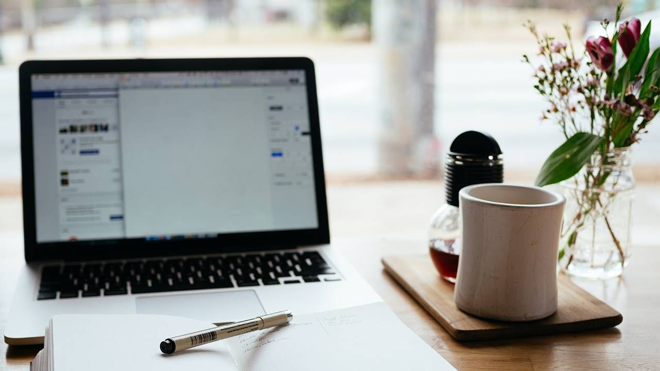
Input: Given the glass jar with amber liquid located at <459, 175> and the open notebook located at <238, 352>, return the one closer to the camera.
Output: The open notebook is the nearer one.
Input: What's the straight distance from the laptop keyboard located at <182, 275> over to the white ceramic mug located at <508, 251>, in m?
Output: Roughly 0.309 m.
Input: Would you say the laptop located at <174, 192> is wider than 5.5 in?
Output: Yep
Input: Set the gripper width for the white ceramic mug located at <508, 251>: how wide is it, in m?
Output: Somewhere near 0.079 m.
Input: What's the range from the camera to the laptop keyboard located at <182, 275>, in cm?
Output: The laptop keyboard located at <182, 275> sits about 95.6 cm away.
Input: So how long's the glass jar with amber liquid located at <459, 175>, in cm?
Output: close to 13.3 cm
